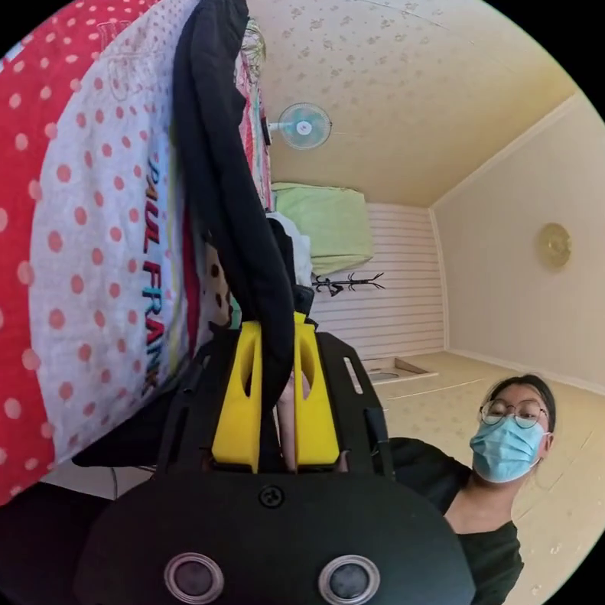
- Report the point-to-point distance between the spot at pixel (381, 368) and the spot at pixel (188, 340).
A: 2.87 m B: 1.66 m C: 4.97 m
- A
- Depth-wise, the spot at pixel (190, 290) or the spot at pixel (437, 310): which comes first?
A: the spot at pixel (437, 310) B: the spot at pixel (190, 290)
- B
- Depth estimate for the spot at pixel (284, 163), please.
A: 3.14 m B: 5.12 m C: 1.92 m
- C
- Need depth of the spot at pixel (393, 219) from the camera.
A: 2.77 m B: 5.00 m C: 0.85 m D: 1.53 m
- A
